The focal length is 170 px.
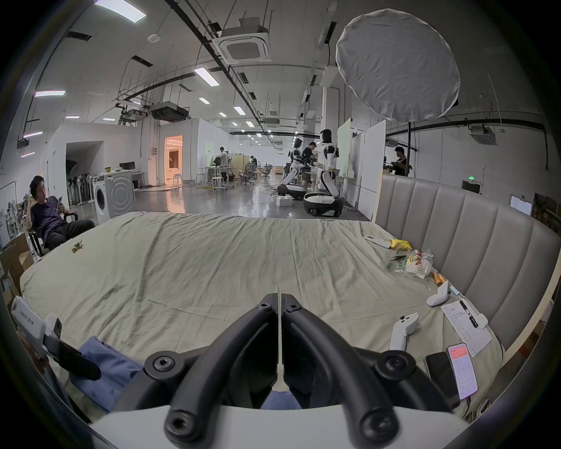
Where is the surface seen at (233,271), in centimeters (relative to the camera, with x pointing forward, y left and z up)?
(48.9, 14.7, -14.4)

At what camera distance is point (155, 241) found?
609 millimetres

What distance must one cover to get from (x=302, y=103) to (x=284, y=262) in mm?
7699

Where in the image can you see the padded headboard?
(455, 231)

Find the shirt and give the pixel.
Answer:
(109, 362)

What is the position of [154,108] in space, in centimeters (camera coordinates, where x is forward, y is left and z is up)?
(410.0, 487.9, 449.8)

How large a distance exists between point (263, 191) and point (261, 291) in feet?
16.05

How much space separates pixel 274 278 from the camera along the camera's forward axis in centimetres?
47.6

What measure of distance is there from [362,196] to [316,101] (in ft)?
16.94

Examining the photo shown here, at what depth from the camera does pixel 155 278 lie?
0.39 m

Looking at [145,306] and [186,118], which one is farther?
[186,118]

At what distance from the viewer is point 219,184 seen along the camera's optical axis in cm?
509.2

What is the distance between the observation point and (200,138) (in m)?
5.77

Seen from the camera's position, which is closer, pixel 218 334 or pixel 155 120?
pixel 218 334

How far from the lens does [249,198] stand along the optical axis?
421.0 centimetres

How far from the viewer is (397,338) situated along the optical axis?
0.793 ft

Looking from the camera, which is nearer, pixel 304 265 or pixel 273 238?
pixel 304 265

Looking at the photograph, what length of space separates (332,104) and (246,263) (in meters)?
6.46

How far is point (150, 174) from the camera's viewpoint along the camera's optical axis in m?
5.45
